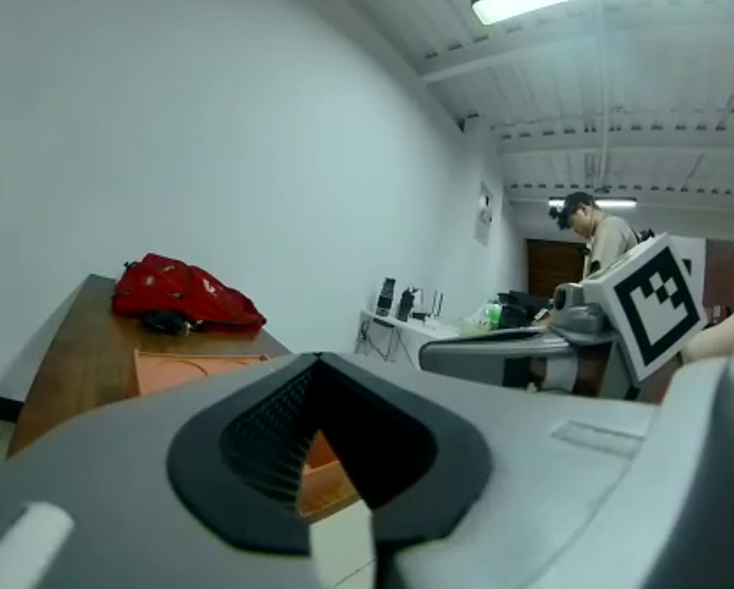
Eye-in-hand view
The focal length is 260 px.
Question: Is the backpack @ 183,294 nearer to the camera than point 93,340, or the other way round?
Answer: Point 93,340

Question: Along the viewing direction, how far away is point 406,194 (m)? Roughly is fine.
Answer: 1.9 m

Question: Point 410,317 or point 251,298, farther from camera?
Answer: Point 410,317

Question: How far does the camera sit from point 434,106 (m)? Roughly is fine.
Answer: 2.0 m

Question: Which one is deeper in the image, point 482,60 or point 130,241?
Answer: Point 482,60

